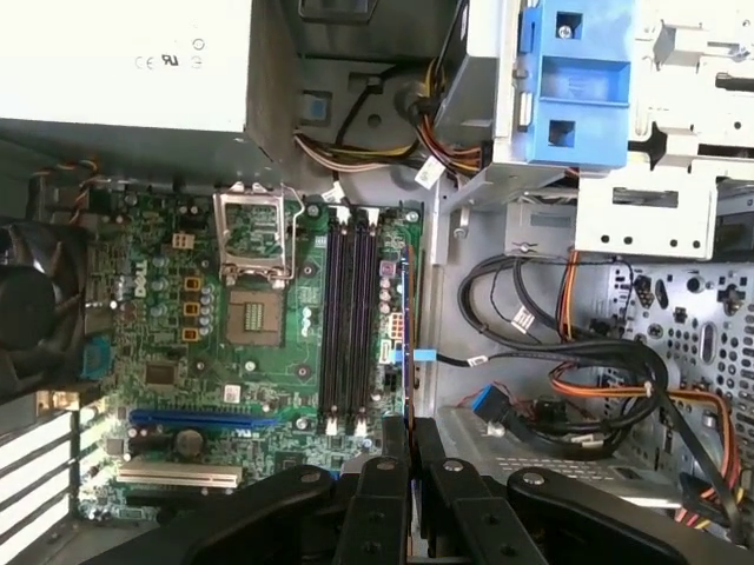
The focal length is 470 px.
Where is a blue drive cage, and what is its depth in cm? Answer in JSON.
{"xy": [574, 41], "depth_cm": 18.7}
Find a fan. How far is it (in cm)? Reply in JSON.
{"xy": [43, 256], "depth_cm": 25.2}
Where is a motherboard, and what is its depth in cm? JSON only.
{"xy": [244, 314], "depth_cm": 34.2}
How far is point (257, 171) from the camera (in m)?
0.28
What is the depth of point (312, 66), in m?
0.35
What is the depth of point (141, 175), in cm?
32.2
